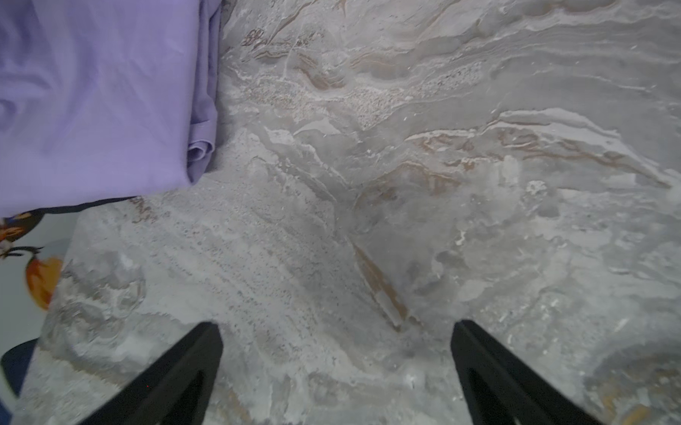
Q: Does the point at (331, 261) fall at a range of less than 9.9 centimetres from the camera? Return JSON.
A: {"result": false}
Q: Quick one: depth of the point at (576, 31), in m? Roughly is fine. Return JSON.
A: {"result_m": 0.16}
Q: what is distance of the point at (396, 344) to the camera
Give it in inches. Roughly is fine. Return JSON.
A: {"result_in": 6}
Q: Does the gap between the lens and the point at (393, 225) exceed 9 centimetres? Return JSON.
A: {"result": true}
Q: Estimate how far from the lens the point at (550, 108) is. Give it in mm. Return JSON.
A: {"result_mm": 150}
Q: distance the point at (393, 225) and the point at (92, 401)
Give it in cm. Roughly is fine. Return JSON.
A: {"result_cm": 25}
